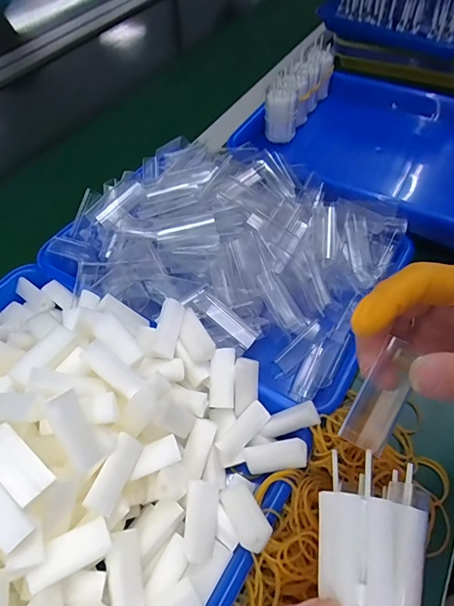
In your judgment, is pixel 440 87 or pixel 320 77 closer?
pixel 320 77

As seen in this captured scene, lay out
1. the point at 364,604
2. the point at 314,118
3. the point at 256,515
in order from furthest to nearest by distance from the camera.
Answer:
1. the point at 314,118
2. the point at 256,515
3. the point at 364,604

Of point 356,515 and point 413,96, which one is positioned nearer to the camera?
point 356,515

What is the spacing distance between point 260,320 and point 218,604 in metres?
0.21

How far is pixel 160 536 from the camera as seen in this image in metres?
0.26

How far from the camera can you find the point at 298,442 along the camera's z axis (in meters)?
0.29

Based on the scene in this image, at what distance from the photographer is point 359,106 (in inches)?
24.11

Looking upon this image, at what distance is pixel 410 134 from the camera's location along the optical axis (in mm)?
615

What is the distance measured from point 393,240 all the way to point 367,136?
10.43 inches

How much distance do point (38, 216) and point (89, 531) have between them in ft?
5.68

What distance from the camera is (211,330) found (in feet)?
1.19

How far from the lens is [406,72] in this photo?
0.69 m

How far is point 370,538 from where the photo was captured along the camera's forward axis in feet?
0.56

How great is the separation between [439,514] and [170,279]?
0.28 m

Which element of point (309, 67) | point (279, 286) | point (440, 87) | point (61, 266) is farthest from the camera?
point (440, 87)

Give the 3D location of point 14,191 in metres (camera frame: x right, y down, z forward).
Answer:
(-0.884, -0.462, 1.687)

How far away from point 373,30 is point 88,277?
1.989 feet

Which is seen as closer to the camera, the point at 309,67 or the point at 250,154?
the point at 250,154

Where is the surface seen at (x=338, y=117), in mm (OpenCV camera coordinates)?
(170, -284, 622)

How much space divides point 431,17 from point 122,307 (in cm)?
67.5

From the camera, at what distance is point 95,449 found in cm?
24.0

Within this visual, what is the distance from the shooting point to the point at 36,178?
1.70 m

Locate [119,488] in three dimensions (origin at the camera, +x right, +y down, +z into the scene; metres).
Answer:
(-0.066, 0.113, 0.247)
